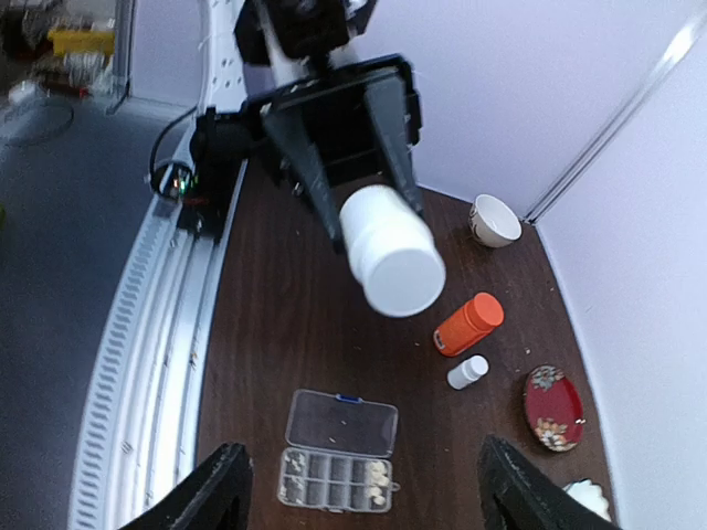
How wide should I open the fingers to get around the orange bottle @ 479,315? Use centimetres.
5.5
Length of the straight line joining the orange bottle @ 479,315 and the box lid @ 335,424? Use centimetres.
22.9
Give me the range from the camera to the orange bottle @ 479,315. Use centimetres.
46.8
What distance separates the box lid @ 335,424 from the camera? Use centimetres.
42.0
